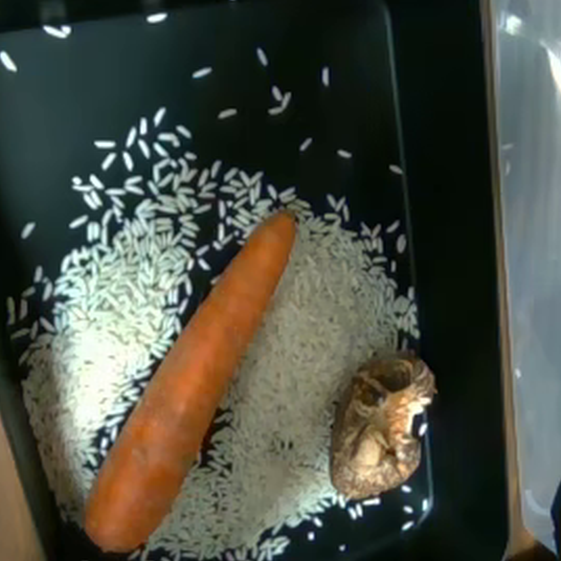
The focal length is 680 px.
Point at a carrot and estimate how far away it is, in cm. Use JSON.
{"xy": [151, 459], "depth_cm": 23.4}
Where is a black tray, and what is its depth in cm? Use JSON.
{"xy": [361, 7], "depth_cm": 25.8}
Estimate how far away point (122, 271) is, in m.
0.240
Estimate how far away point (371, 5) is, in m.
0.259
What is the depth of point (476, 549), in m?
0.303
